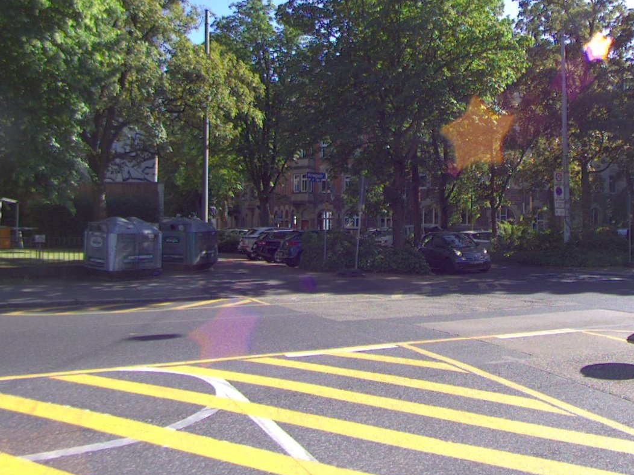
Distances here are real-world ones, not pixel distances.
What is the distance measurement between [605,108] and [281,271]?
53.9ft

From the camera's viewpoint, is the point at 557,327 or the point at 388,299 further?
the point at 388,299

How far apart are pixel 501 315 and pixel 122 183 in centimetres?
3136

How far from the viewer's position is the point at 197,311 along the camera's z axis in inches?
427

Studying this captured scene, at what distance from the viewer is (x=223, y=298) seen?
12.9 meters

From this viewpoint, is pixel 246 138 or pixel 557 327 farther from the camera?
pixel 246 138

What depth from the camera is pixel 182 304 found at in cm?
1178

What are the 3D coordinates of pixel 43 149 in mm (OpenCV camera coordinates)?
(-7663, -2430, 17675)

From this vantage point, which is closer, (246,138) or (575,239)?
(575,239)

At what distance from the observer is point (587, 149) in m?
27.8

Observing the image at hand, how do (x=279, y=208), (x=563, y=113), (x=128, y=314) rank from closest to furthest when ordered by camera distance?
(x=128, y=314)
(x=563, y=113)
(x=279, y=208)

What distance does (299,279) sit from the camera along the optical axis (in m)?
16.6

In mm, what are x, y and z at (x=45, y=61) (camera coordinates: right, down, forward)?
(-7289, -4611, 16858)

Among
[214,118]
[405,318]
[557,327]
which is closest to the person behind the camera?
[557,327]

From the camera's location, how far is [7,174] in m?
16.6

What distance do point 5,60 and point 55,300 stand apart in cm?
776

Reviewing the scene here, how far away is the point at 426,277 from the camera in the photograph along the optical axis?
1804 centimetres

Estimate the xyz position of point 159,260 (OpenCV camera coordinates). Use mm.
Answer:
(-4771, 667, 18862)

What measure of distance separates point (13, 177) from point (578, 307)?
49.8ft

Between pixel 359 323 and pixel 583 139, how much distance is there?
989 inches

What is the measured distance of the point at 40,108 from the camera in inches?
669

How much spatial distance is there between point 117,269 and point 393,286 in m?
7.39

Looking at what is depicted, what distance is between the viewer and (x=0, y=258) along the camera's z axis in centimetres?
1795
